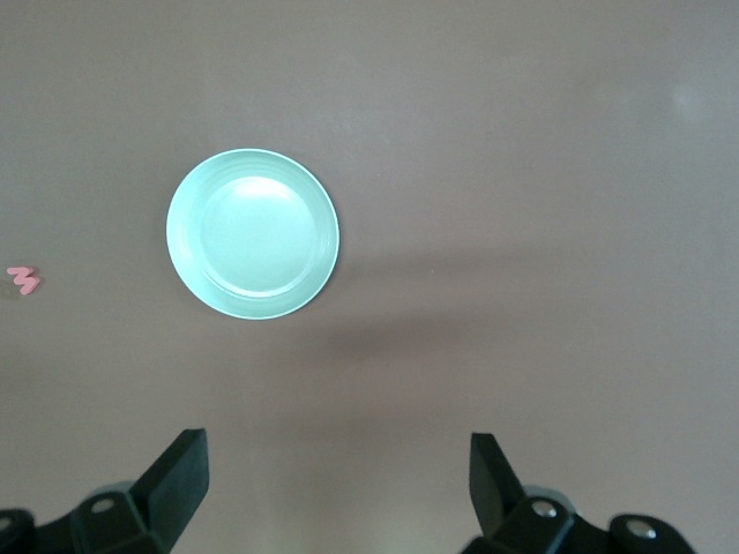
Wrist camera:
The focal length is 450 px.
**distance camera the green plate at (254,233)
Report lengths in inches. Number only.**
21.1

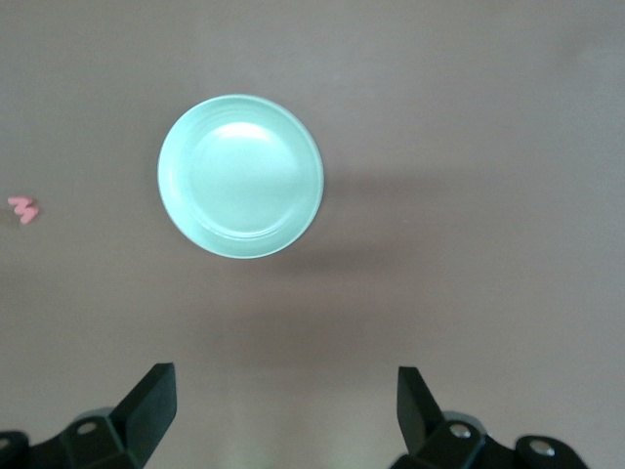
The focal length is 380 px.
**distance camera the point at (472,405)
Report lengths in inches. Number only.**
22.7

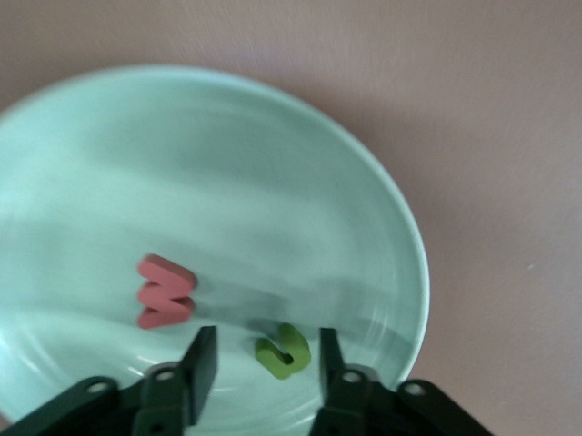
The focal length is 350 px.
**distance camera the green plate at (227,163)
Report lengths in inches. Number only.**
5.7

